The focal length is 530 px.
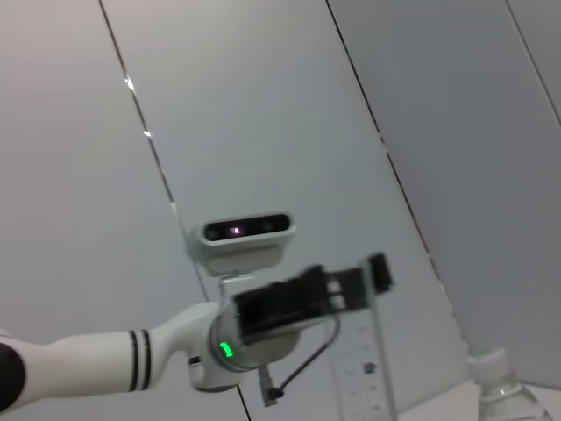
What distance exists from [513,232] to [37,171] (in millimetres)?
727

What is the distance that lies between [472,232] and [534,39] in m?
0.321

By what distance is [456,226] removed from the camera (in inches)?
33.83

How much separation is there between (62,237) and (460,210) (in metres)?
0.629

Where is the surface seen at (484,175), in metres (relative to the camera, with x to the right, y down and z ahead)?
(0.279, -0.050, 0.753)

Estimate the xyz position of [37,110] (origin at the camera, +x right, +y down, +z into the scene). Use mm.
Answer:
(-407, -166, 877)

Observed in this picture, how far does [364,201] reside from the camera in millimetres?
967

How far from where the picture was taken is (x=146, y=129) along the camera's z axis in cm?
91.3

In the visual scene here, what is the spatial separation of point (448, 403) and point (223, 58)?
2.320 ft

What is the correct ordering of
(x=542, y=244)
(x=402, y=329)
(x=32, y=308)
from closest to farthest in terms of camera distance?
(x=542, y=244), (x=32, y=308), (x=402, y=329)

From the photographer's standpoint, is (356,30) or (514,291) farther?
(356,30)

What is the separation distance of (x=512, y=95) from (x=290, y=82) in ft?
1.426

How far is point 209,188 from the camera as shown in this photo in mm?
917

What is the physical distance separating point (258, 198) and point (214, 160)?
0.331ft

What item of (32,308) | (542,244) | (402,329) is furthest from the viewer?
(402,329)

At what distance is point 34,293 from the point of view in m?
0.825

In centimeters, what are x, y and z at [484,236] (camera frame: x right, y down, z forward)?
(29.6, 3.7, 79.9)

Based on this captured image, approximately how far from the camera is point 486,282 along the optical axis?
32.83 inches

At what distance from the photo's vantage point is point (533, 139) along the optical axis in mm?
644

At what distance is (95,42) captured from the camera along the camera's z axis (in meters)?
0.919

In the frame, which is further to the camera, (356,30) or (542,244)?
(356,30)

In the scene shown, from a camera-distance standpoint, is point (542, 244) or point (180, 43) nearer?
point (542, 244)

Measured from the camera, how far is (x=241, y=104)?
95.5cm
